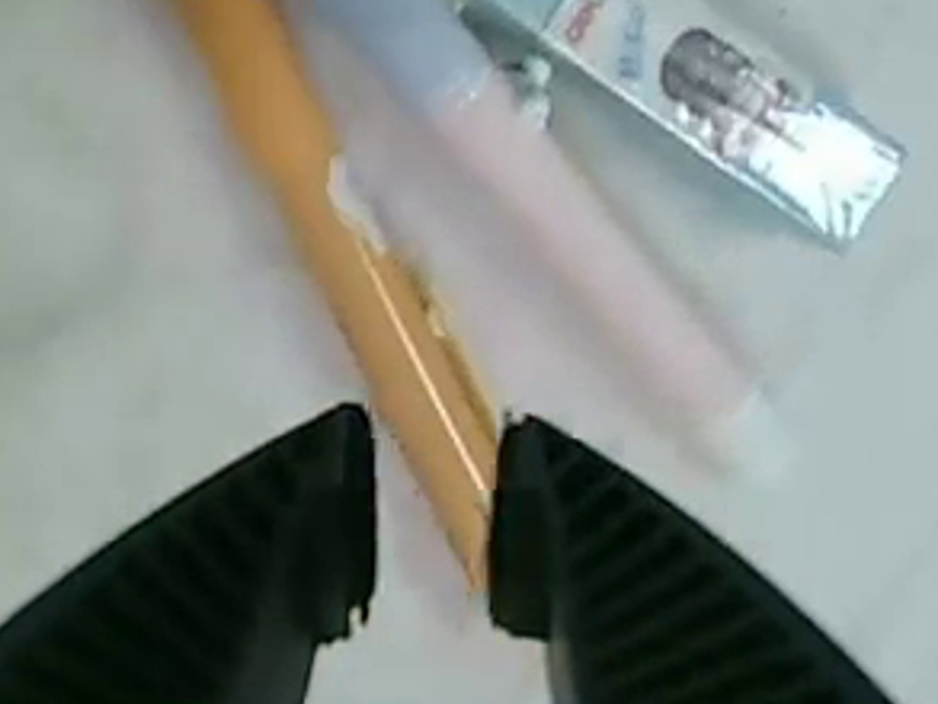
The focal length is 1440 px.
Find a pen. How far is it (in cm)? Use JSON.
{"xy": [424, 385], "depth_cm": 18.8}
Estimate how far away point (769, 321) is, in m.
0.205
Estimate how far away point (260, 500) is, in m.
0.121
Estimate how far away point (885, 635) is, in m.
0.215
